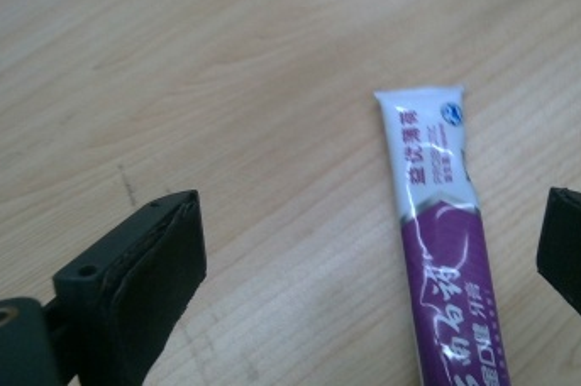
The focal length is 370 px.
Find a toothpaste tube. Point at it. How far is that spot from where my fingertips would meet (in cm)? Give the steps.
Where the fingertips would meet: at (363, 207), depth ~ 11.4 cm
Toothpaste tube: at (459, 349), depth ~ 13.7 cm
Ahead = object depth - fingertip depth = 13.7 - 11.4 = 2.3 cm
Right of the fingertips ~ 3.8 cm
Down from the fingertips ~ 5.5 cm
Total distance = sqrt(ahead**2 + right**2 + down**2) = sqrt(2.3**2 + 3.8**2 + 5.5**2) = 7.1 cm
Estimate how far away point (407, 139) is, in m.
0.173
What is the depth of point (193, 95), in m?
0.226
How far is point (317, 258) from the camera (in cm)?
18.0
